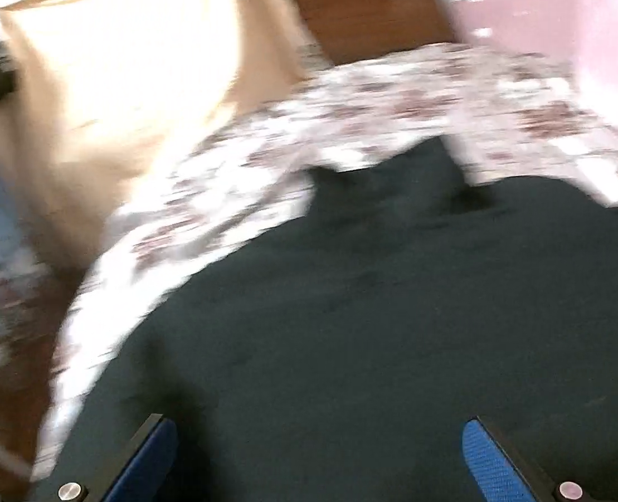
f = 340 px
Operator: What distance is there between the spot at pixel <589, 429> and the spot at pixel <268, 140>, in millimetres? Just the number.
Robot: 736
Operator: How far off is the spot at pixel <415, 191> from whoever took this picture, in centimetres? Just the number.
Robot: 36.6
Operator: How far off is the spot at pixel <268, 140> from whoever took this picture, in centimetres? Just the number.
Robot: 73.1
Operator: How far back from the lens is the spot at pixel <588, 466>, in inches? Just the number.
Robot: 5.0
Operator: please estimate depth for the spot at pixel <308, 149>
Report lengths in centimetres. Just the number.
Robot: 62.9
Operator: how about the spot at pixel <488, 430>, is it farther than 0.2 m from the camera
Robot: no
